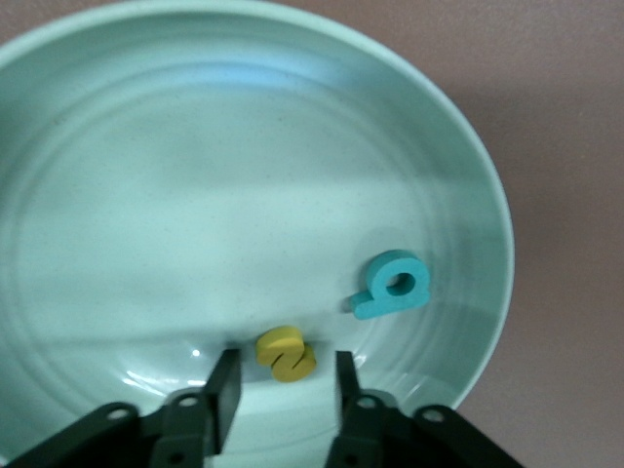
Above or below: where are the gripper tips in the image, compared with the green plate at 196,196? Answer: Below.
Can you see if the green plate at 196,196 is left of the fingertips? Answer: Yes.
